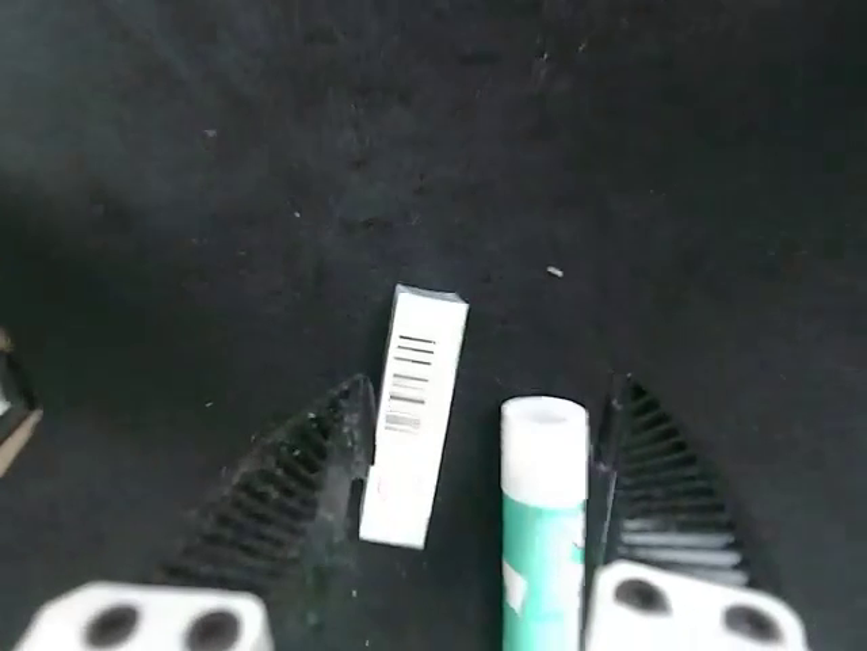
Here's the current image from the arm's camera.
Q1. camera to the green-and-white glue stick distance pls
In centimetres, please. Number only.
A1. 13.6

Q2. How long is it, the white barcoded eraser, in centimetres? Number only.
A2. 6.0

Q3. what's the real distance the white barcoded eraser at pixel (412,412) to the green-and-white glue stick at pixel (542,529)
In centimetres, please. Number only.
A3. 3.9

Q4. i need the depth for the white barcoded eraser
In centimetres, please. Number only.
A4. 13.5

